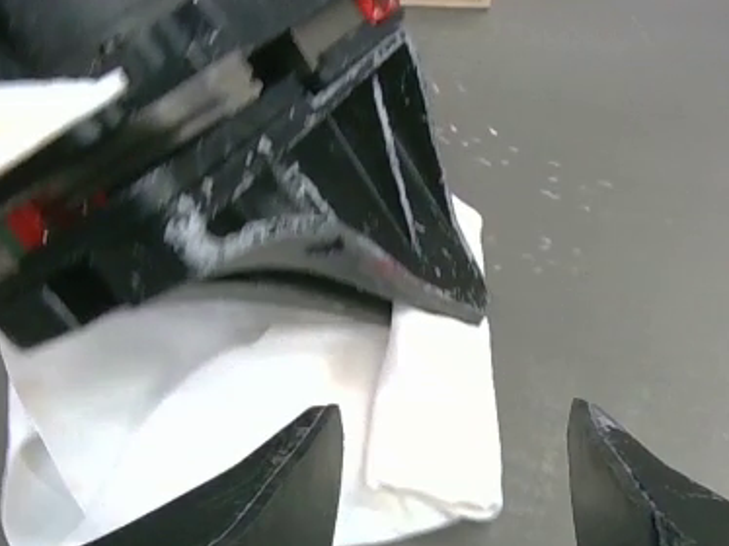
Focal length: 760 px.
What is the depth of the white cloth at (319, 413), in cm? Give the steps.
True span ≈ 13.8 cm
Edges: (11, 433), (495, 403)
Span in pixels = √((495 − 11)² + (433 − 403)²) = 485 px
Depth = focal length × true span ÷ span in pixels = 760 × 13.8 ÷ 485 = 21.6 cm
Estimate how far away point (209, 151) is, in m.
0.120
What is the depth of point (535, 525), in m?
0.208
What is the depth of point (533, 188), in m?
0.258
